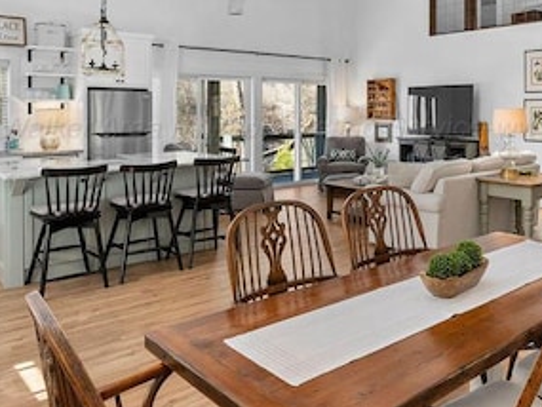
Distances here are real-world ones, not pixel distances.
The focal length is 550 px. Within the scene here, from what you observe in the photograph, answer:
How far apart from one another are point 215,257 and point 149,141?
9.51ft

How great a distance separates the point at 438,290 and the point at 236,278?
2.39 ft

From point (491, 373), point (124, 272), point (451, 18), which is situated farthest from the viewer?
point (451, 18)

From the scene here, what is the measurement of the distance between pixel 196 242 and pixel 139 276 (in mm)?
848

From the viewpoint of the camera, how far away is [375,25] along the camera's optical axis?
9492 mm

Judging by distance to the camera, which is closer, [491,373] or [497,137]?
[491,373]

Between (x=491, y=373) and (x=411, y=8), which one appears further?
(x=411, y=8)

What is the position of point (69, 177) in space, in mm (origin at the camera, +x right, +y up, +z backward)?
(-1436, 226, -4490)

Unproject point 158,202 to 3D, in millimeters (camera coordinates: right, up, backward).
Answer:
(-867, 38, -4823)

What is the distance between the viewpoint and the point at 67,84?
24.2ft

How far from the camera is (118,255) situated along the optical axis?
16.9 feet

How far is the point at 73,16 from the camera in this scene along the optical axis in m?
7.33

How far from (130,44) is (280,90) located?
9.74ft

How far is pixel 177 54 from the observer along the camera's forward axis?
27.0 feet

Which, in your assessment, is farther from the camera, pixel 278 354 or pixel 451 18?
pixel 451 18

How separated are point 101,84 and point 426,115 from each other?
4.76m

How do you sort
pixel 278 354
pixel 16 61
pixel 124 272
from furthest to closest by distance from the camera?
1. pixel 16 61
2. pixel 124 272
3. pixel 278 354

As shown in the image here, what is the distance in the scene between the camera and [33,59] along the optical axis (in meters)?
7.15

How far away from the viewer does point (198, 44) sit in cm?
843

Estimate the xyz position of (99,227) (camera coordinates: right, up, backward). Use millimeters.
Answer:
(-1295, -151, -4807)

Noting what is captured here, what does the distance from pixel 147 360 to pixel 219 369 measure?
1934 mm

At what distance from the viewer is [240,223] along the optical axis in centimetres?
208

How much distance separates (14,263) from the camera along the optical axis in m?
4.73
